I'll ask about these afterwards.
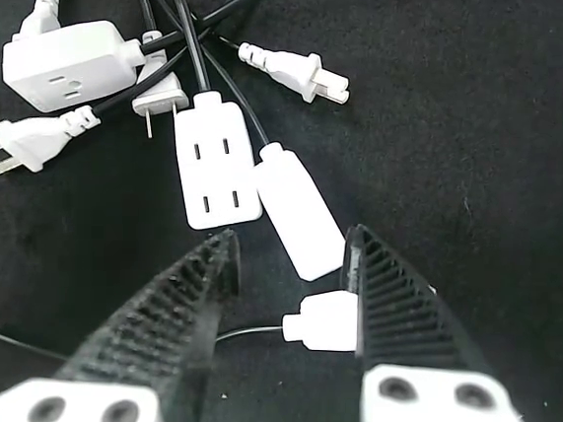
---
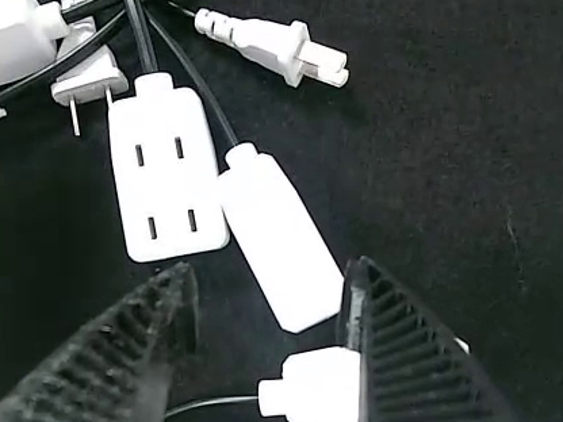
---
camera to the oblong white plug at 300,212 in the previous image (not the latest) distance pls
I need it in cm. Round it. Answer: Roughly 16 cm
